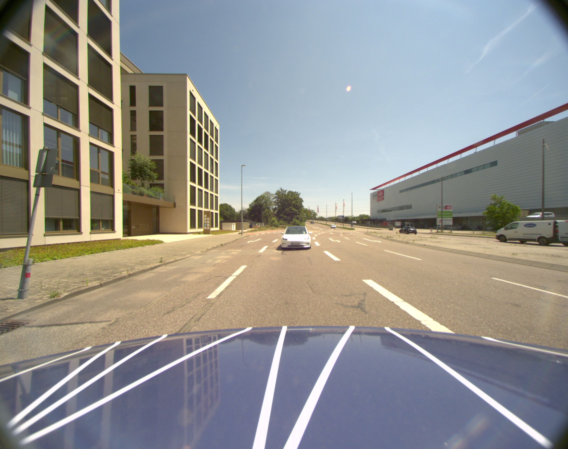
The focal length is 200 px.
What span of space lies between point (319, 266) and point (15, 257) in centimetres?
1300

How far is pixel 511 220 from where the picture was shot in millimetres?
30519

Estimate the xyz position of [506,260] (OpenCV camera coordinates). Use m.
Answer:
(8.62, 1.33, 7.78)

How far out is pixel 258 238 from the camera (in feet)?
75.9

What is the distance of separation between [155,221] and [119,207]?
12893mm

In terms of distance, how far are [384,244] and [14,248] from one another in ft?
72.5

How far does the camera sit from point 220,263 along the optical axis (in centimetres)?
917

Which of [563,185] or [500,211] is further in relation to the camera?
[563,185]

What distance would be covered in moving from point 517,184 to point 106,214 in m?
92.1

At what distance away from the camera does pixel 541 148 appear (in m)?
52.0

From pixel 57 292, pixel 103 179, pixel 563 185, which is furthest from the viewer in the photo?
pixel 563 185

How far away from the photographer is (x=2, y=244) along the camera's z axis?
9.89m

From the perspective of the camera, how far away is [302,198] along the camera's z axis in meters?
72.0

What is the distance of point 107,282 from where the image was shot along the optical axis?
20.0 feet

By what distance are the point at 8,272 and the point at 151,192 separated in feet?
71.3

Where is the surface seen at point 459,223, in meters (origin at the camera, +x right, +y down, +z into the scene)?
(68.48, -1.38, 78.28)

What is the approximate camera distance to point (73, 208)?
1333 cm

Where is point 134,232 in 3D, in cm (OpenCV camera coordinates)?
(-1808, 67, 2387)

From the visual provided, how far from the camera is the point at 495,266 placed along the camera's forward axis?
739 centimetres

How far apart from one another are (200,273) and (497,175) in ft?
301

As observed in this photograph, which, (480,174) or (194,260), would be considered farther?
(480,174)

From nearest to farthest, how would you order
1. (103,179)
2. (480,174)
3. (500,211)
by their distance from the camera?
(103,179) < (500,211) < (480,174)
